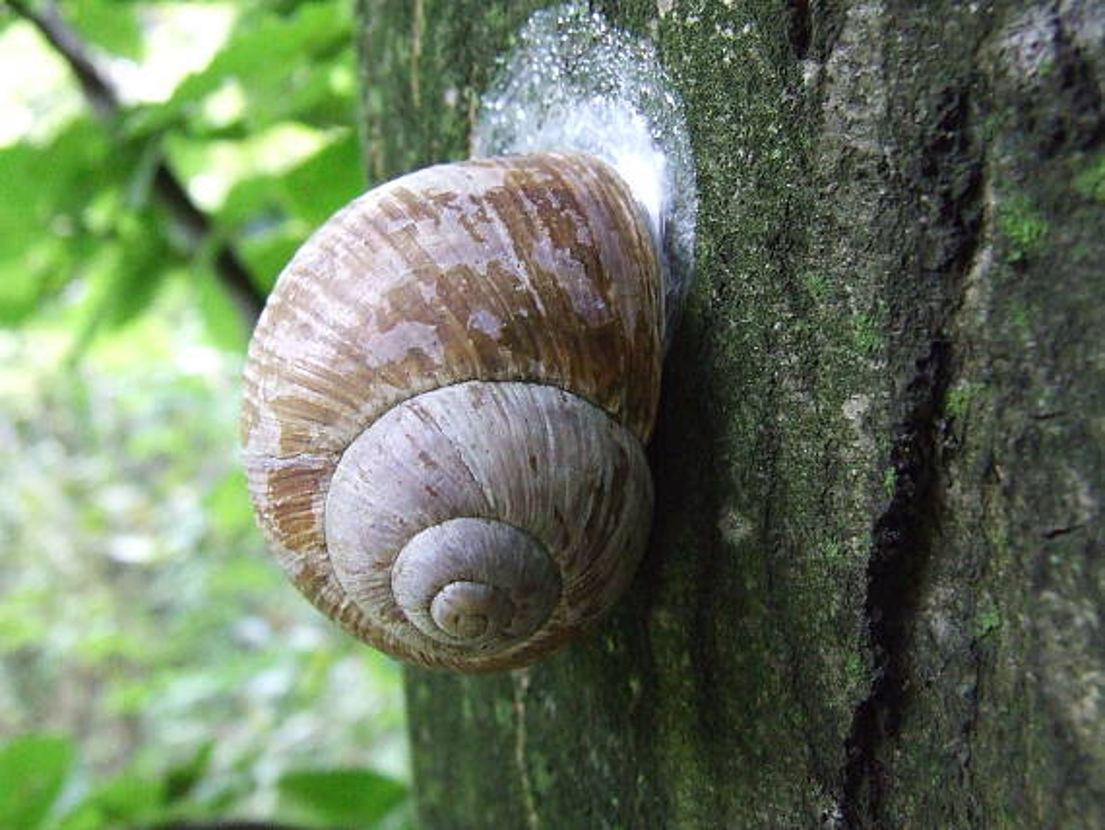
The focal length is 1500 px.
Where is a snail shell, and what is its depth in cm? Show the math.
Location: (464, 410)
Opposite edges: (410, 658), (514, 158)
Size in the image = √((514 - 410)² + (658 - 158)²) = 511 px
Actual size ≈ 4.0 cm
Distance from the camera = focal length × actual size / size in the image = 1500 × 4.0 / 511 = 11.7 cm
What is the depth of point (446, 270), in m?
0.116
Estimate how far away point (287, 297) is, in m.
0.119
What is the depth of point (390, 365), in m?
0.116
